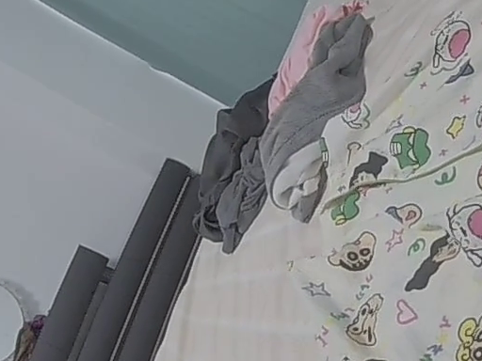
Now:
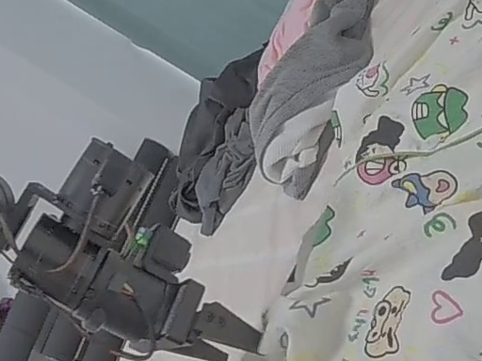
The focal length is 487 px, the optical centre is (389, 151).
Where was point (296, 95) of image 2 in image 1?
[298, 132]
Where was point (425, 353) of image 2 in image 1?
[391, 347]
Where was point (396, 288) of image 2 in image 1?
[375, 294]
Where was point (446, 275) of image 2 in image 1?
[408, 287]
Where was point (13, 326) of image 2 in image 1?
[47, 342]
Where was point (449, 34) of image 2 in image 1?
[420, 79]
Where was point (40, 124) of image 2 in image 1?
[69, 151]
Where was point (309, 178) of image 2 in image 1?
[312, 204]
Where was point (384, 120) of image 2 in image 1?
[372, 154]
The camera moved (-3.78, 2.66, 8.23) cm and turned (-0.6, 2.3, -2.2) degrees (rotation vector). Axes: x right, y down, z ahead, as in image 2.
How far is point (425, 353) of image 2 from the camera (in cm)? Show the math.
Match in image 1: (391, 347)
Lens distortion: too large to triangulate
Depth by eye ≈ 26.3 cm
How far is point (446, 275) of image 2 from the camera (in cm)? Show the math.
Match in image 1: (408, 287)
Lens distortion: small
Without the rotation = (408, 287) rotated by (0.6, -2.3, 2.2) degrees = (383, 282)
Disparity in x = 383 - 446 = -63 px
Pixels from centre = 383 - 389 = -6 px
Depth = (focal length × move right - pixels from centre × move ahead) / disparity = (487 × (-3.78) - (-6) × 8.23) / (-63) = (-1840.86 - (-49.38)) / (-63) = -1791.48 / (-63) = 28.4 cm
